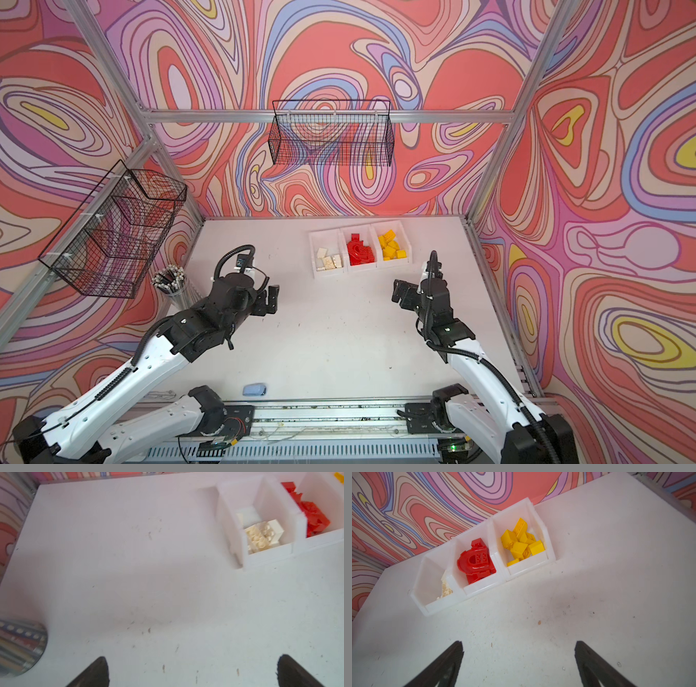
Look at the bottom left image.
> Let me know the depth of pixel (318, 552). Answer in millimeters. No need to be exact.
Around 350 mm.
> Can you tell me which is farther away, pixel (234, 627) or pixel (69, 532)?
That would be pixel (69, 532).
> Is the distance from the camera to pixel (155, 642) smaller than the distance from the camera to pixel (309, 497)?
yes
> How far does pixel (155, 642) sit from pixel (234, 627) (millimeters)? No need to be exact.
My estimate is 145 mm.
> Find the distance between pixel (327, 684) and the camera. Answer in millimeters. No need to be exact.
Somewhere near 261 mm.
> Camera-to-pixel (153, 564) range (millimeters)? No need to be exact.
It's about 381 mm away.
